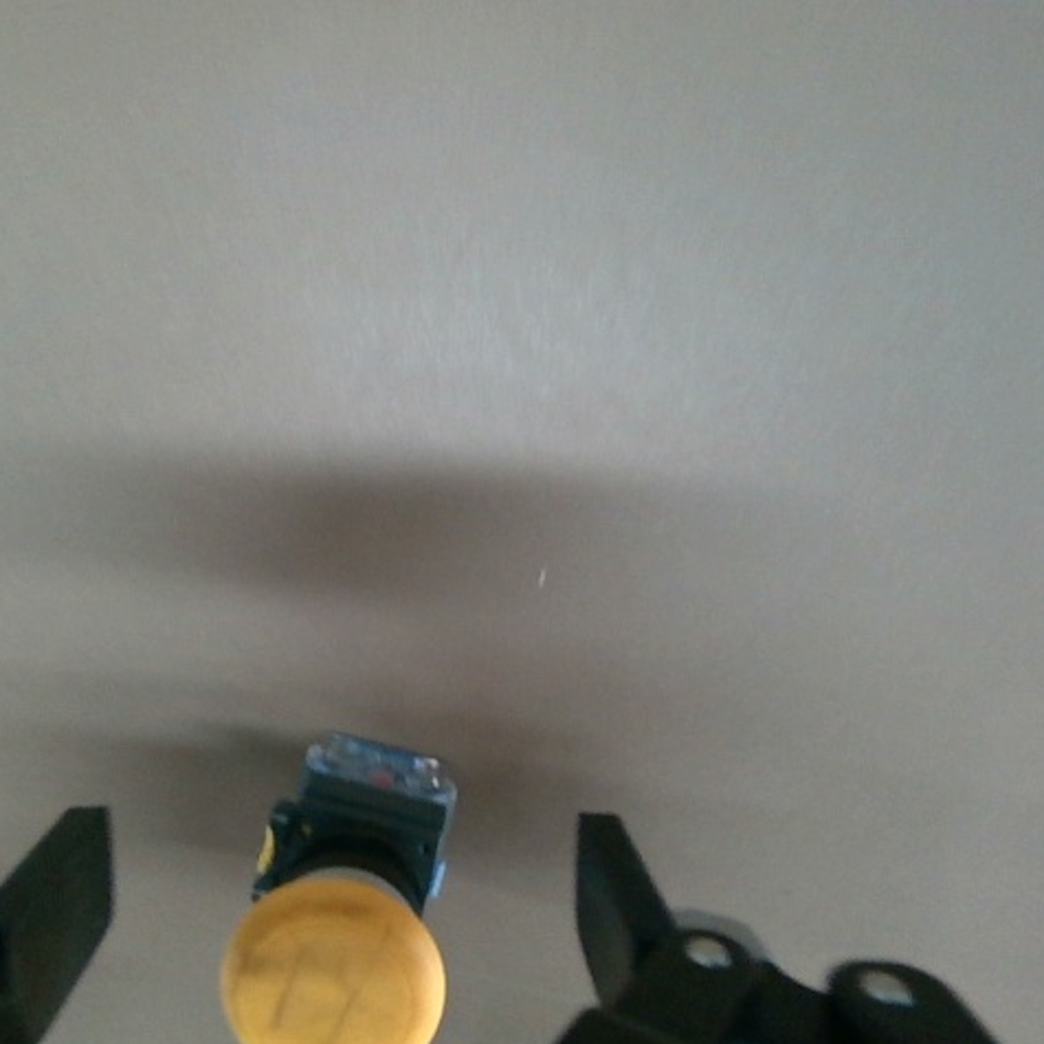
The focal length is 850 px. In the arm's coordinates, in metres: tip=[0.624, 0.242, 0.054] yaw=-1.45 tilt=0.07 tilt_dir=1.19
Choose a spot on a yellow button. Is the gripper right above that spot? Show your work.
Yellow button: pixel (348, 930)
Spot straight below the gripper: (351, 840)
Offset right in the picture ≈ 0.002 m
Offset up in the picture ≈ -0.006 m
Picture right, in the arm's axes = (cos(yaw), sin(yaw)) = (cos(-1.45), sin(-1.45)) = (0.121, -0.993)
Picture up, in the arm's axes = (-sin(yaw), cos(yaw)) = (0.993, 0.121)
Move = offset right * picture right + offset up * picture up = 0.002 * (0.121, -0.993) + (-0.006) * (0.993, 0.121) = (-0.006, -0.003) m
Goal = tip + move = (0.624, 0.242) + (-0.006, -0.003) = (0.618, 0.239) m
Distance to move = sqrt((-0.006)^2 + (-0.003)^2) = 0.007 m
Lined up (within 0.02 m)? 0.007 < 0.02, so yes
